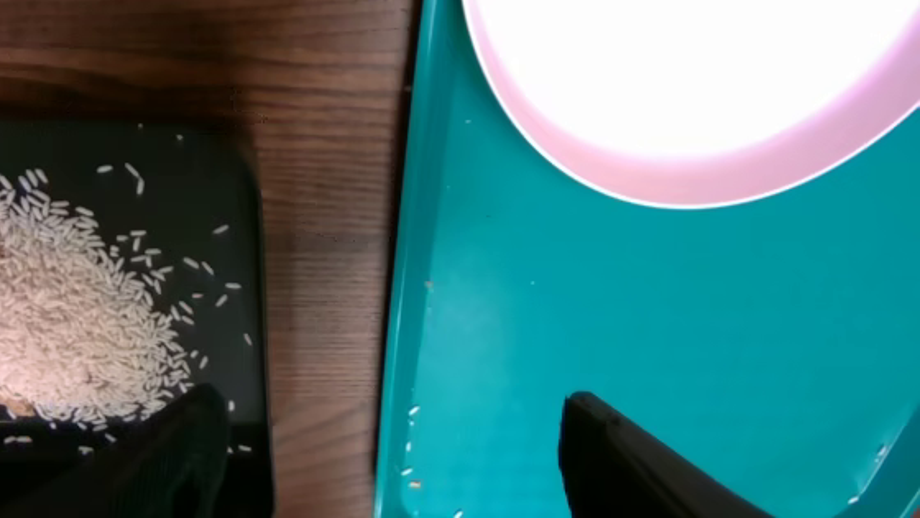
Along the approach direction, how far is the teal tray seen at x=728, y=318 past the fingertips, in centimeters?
13.5 centimeters
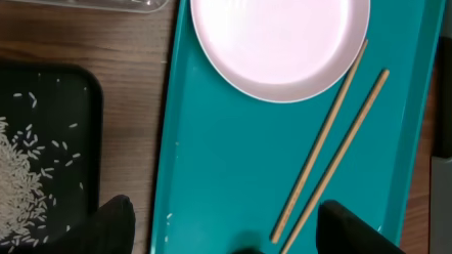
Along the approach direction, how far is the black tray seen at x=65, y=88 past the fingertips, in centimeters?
17.5 centimeters
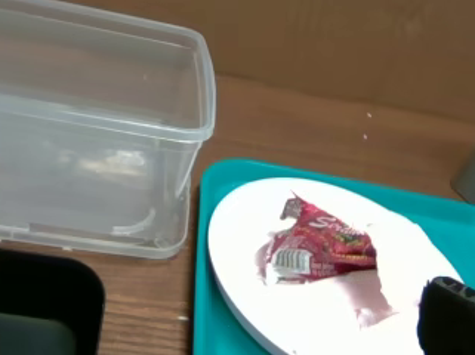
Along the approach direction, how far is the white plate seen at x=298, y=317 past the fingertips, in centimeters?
14.7 centimeters
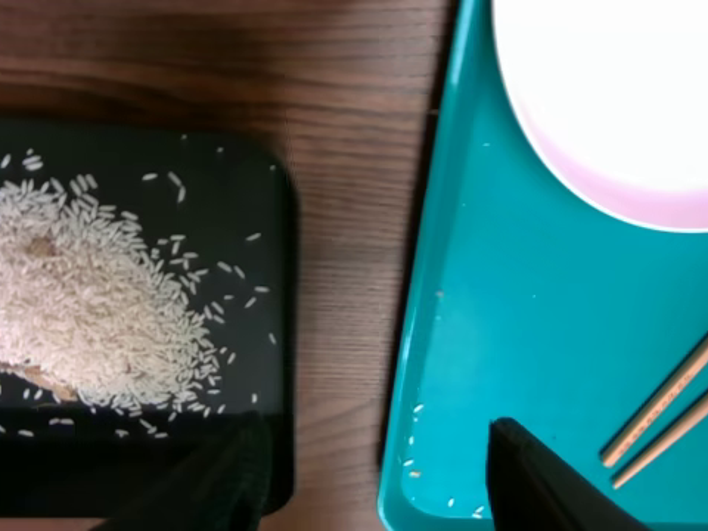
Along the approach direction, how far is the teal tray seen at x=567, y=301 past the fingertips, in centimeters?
13.2 centimeters
